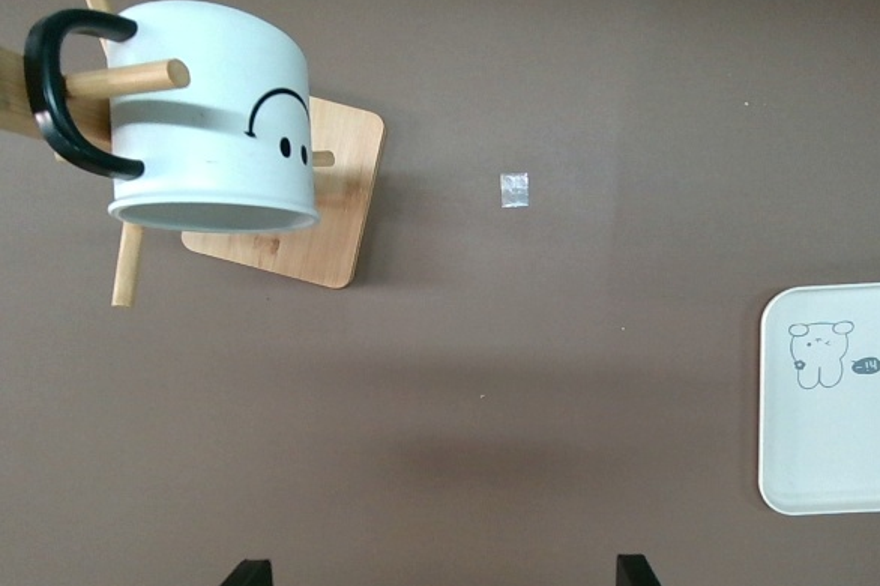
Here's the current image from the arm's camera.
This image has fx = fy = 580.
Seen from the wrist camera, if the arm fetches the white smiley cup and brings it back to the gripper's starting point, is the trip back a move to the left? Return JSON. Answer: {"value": "no"}
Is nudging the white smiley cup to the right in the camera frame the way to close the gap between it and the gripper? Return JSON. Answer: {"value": "yes"}
